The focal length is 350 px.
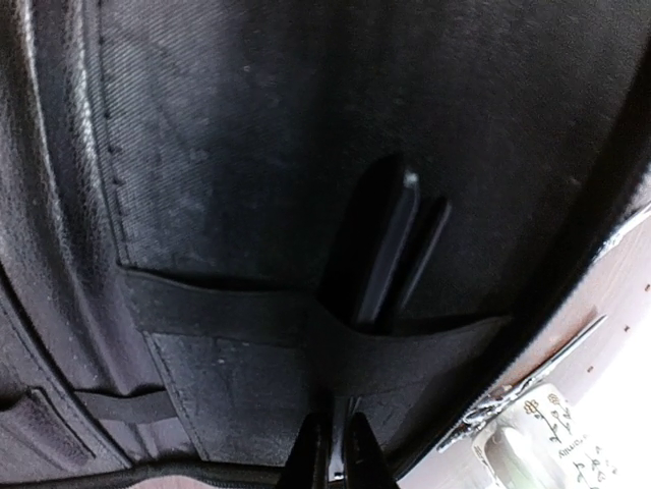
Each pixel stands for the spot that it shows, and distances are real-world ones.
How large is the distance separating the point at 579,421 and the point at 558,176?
0.239 meters

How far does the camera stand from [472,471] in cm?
33.7

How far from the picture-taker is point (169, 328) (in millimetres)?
69

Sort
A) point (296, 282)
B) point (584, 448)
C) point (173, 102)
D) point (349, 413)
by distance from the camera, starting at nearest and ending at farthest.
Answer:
point (173, 102) < point (296, 282) < point (349, 413) < point (584, 448)

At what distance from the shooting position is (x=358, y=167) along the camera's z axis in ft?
0.181

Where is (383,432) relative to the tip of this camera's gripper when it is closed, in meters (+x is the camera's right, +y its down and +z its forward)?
(0.017, 0.013, 0.018)

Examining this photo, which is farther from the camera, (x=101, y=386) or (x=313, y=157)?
(x=101, y=386)

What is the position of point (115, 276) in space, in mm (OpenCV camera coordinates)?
(-44, 7, 60)

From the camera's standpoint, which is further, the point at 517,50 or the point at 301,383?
the point at 301,383

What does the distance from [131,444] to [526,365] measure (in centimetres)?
22.8

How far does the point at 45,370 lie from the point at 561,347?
0.293 metres

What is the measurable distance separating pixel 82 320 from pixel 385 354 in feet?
0.230

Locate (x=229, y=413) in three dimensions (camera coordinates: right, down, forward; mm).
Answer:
(-30, 51, 92)

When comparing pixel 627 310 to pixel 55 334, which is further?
pixel 627 310

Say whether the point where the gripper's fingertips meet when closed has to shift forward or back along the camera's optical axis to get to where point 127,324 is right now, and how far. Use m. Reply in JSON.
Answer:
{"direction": "back", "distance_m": 0.024}

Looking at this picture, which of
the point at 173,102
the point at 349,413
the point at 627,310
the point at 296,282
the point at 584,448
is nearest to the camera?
the point at 173,102

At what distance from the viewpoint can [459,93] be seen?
50 millimetres

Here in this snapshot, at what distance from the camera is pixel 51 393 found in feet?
0.240

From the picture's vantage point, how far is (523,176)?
0.198ft

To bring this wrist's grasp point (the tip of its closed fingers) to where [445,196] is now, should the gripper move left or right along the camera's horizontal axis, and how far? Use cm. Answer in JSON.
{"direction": "right", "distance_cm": 1.9}

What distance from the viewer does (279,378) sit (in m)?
0.082

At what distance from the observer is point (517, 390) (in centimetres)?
20.5

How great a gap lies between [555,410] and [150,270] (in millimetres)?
270

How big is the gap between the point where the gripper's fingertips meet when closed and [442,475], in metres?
0.293

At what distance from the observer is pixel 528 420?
0.196 m

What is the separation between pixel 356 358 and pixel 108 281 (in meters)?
0.056

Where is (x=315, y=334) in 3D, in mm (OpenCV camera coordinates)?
(-3, 20, 74)
